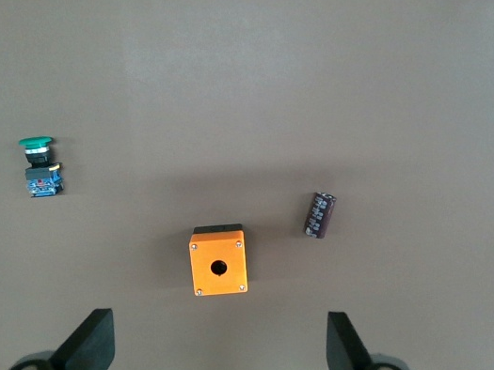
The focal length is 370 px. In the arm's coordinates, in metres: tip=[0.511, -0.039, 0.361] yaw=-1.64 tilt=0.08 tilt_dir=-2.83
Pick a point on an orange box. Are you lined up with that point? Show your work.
Orange box: pixel (218, 263)
Going straight down, the gripper lands at: (229, 180)
Offset right in the picture ≈ -0.017 m
Offset up in the picture ≈ -0.106 m
Picture right, in the arm's axes = (cos(yaw), sin(yaw)) = (cos(-1.64), sin(-1.64)) = (-0.069, -0.998)
Picture up, in the arm's axes = (-sin(yaw), cos(yaw)) = (0.998, -0.069)
Move = offset right × picture right + offset up × picture up = -0.017 × (-0.069, -0.998) + (-0.106) × (0.998, -0.069) = (-0.105, 0.024) m
Target = tip + move = (0.511, -0.039) + (-0.105, 0.024) = (0.406, -0.015) m
Distance to move = √((-0.105)² + 0.024²) = 0.108 m
Lined up (within 0.02 m)? 0.108 ≥ 0.02, so no
